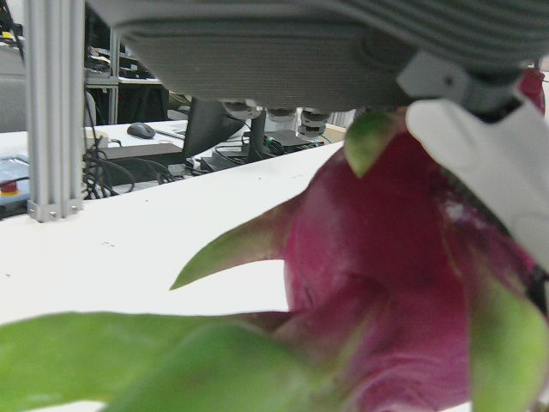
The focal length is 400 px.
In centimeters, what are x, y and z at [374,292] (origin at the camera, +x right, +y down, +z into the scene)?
(2.3, 2.1, 9.4)

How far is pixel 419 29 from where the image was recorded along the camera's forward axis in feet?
0.200

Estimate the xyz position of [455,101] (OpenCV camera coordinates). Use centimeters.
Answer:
(3.2, -1.8, 7.1)

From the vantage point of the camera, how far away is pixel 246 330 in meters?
0.083

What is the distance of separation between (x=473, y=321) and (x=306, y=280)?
4.1 centimetres

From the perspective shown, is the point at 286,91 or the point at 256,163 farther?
the point at 256,163

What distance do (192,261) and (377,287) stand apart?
68 millimetres

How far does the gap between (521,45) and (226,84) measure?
2.24 inches

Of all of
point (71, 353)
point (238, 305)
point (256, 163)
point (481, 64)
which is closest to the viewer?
point (481, 64)

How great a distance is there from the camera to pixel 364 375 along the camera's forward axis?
8.8cm

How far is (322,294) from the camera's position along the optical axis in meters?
0.100

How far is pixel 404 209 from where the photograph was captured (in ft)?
0.320

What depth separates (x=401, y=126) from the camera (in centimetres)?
10.1

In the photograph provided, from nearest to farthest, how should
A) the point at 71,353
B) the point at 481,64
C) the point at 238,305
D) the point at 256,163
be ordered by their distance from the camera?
the point at 481,64 → the point at 71,353 → the point at 238,305 → the point at 256,163

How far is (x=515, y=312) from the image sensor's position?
83mm

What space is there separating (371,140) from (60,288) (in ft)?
1.440

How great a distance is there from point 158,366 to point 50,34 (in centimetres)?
52.6

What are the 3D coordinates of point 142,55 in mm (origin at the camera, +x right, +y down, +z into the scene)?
(-28, -31, 83)

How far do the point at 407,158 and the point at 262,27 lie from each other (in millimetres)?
49

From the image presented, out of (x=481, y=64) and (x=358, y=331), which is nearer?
(x=481, y=64)

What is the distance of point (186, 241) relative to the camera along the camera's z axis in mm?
585

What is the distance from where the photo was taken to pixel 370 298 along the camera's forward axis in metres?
0.093
